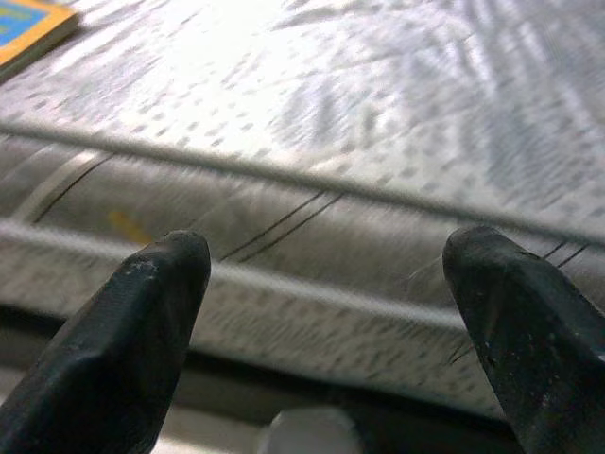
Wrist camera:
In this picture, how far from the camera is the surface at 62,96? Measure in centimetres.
The depth is 28.7 centimetres.
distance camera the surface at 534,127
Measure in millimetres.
296 millimetres or so.
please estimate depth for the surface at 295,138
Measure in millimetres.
Maybe 267 millimetres.
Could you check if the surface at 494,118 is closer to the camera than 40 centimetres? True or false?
True
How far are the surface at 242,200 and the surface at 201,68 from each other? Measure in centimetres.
Looks like 15.6 centimetres.
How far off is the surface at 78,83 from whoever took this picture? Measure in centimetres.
30.0 centimetres, roughly.
